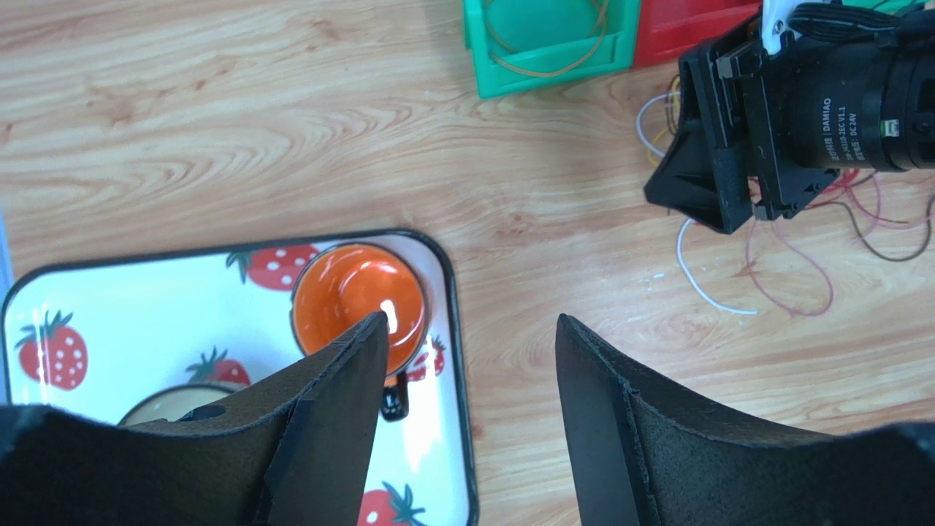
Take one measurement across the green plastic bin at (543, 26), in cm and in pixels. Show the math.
Real span ≈ 12.4 cm
Edges: (469, 48), (634, 48)
Apparent span = 634 - 469 = 165 px
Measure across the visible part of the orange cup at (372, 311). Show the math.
Real span ≈ 8.7 cm
Edges: (296, 283), (425, 331)
Apparent span = sqrt((425 - 296)^2 + (331 - 283)^2) = 138 px
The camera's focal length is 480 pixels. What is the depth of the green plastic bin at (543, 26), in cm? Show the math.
Depth = focal length * real span / apparent span = 480 * 12.4 / 165 = 36.1 cm
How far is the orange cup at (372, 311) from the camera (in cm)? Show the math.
Depth = focal length * real span / apparent span = 480 * 8.7 / 138 = 30.3 cm
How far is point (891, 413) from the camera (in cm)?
39.0
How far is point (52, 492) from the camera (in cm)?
3.5
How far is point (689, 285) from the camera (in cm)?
39.0
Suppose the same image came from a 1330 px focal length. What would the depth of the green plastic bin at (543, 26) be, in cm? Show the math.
Depth = focal length * real span / apparent span = 1330 * 12.4 / 165 = 100.0 cm
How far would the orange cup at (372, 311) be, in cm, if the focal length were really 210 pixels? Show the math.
Depth = focal length * real span / apparent span = 210 * 8.7 / 138 = 13.2 cm
